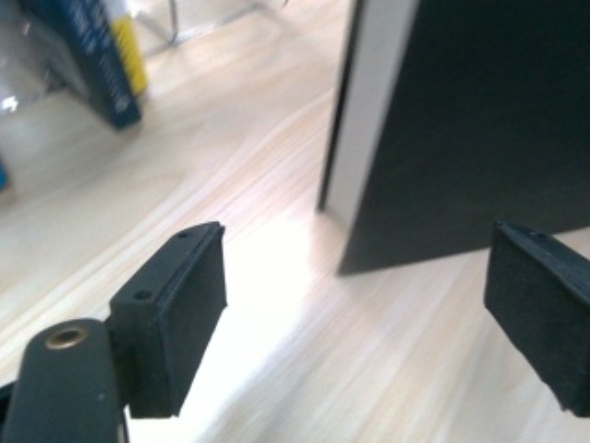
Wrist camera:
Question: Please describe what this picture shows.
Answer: The picture shows two dark gripper jaws above a pale wood-grain surface, with an upright black object with a pale side at the right and a blurry dark blue object beside something yellow at the upper left.

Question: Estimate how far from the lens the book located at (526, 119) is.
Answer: 12.6 cm

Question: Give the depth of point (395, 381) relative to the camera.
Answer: 14.9 cm

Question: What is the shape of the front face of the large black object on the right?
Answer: It appears rectangular.

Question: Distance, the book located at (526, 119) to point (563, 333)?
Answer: 8.4 cm

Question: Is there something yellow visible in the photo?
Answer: Yes, at the upper left.

